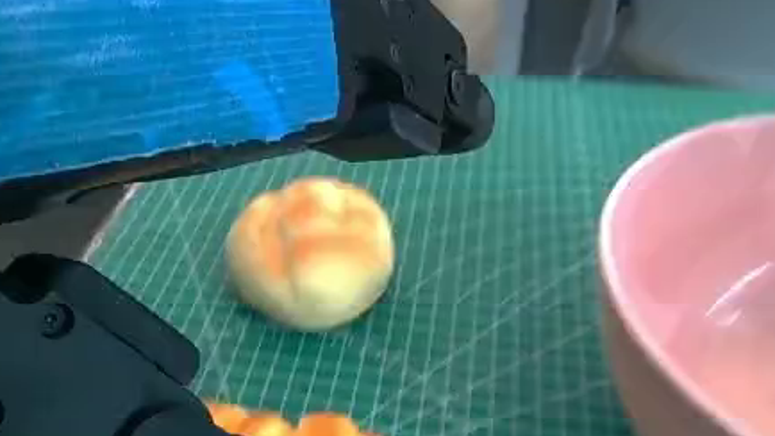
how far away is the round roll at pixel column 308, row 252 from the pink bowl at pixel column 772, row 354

19.8 centimeters.

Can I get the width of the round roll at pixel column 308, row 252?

7.8 centimeters.

